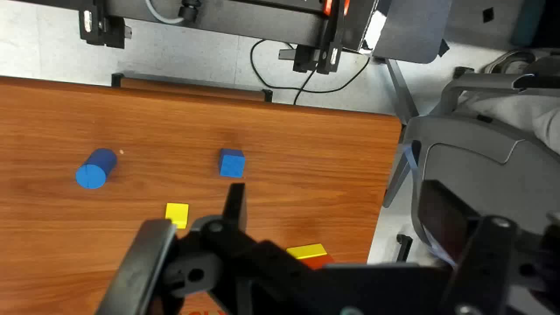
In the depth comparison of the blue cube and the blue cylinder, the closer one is the blue cylinder.
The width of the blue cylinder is 3.0 centimeters.
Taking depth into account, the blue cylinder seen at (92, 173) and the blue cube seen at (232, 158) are 16.0 centimeters apart.
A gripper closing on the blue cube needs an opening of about 3.2 centimeters.
